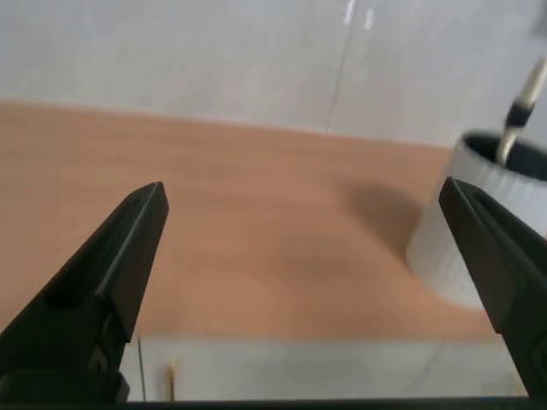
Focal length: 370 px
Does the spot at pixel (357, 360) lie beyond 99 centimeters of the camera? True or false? False
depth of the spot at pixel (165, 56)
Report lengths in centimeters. 82.0 centimeters
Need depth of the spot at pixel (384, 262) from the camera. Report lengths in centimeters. 56.4 centimeters
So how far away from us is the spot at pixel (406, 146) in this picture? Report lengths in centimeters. 97.2 centimeters
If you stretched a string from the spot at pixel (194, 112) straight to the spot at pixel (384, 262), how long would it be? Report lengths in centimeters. 58.6 centimeters
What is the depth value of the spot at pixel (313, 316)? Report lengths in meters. 0.458 meters
